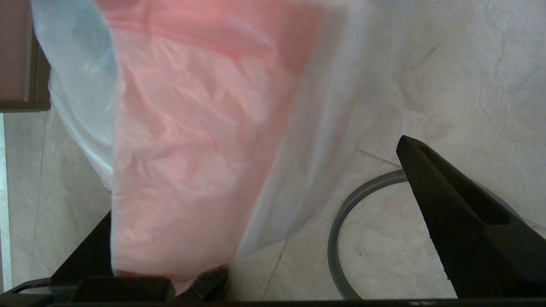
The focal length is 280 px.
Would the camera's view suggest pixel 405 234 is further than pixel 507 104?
Yes

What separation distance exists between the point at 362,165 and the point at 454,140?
0.115 meters

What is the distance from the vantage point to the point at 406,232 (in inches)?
14.89

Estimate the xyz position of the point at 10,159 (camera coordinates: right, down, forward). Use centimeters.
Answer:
(-69.2, 1.2, 71.0)

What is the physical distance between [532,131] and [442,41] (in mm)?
142

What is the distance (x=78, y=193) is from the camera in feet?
2.053

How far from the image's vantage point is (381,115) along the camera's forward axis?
360 mm

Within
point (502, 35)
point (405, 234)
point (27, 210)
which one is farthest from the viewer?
point (27, 210)

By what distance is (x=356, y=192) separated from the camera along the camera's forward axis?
0.392 meters

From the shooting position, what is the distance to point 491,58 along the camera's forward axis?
0.305 meters

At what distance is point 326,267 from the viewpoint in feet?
1.414

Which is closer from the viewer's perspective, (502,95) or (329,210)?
(502,95)

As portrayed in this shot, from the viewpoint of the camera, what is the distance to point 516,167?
31.8 cm

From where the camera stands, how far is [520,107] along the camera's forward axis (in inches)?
12.00

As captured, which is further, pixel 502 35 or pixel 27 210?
pixel 27 210

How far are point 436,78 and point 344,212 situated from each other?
213 mm

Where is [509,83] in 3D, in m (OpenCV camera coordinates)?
(0.263, -0.080, 0.304)

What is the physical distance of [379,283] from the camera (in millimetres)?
405

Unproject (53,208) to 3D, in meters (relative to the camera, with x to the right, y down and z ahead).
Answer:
(-0.548, 0.134, 0.673)

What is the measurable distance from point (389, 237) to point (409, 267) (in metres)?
0.050

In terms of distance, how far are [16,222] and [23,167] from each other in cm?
17.6

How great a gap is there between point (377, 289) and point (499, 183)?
0.219 meters

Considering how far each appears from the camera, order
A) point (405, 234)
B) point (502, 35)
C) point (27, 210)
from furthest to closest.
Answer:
point (27, 210) → point (405, 234) → point (502, 35)
